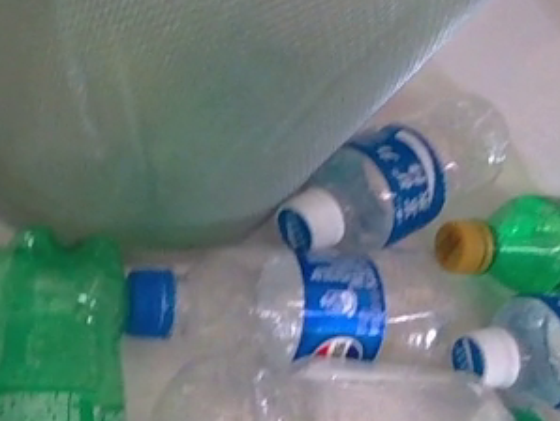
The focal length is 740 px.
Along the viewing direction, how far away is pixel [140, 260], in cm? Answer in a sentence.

The distance between the lens and pixel [140, 260] is 36 cm.

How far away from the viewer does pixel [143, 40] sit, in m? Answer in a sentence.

The camera sees pixel [143, 40] at a depth of 0.23 m.

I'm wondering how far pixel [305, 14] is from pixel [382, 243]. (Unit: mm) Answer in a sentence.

The distance of pixel [382, 243] from pixel [305, 14] is about 195 mm.

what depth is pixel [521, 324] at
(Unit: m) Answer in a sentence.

The depth of pixel [521, 324] is 0.39 m.

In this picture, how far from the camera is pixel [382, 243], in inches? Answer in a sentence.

Looking through the camera, pixel [382, 243] is about 15 in away.

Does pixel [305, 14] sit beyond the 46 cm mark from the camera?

no

